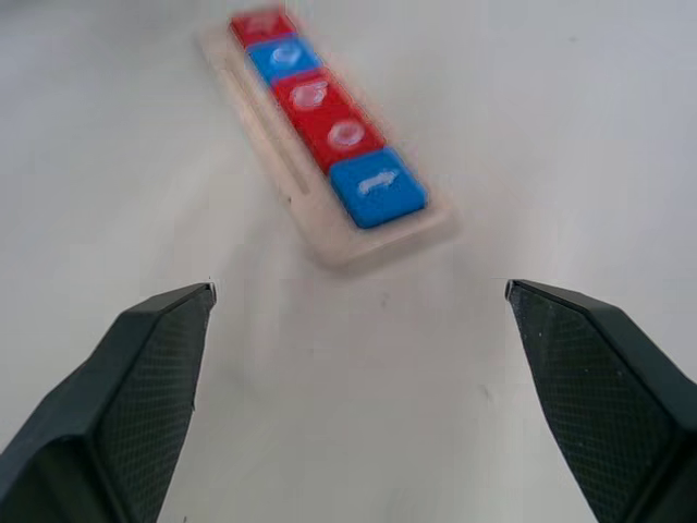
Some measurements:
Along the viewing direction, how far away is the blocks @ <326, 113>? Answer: 193 mm.
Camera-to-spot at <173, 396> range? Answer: 78 mm.
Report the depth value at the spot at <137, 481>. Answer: 65 mm.
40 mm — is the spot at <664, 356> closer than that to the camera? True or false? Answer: False.
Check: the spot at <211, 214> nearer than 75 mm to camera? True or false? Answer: False.
